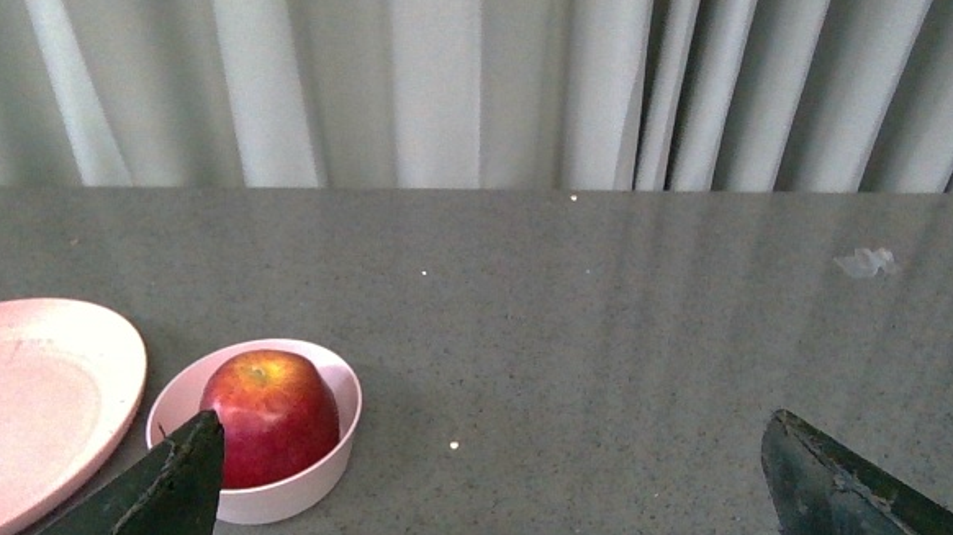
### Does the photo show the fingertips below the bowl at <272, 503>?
No.

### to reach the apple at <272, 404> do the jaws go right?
No.

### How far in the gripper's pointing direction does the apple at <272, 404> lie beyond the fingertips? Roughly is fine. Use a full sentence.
The axial distance from the jaws to the apple at <272, 404> is 19 centimetres.

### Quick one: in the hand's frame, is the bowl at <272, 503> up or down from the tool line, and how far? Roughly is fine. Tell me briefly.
Shift 21 centimetres down.

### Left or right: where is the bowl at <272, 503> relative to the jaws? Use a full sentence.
To center on the bowl at <272, 503>, the arm must translate left.

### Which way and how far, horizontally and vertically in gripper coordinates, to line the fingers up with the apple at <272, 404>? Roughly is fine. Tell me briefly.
Shift 10 centimetres to the left and 16 centimetres down.

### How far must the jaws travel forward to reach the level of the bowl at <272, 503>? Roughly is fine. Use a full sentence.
The along-axis distance from the fingertips to the bowl at <272, 503> works out to 16 centimetres.

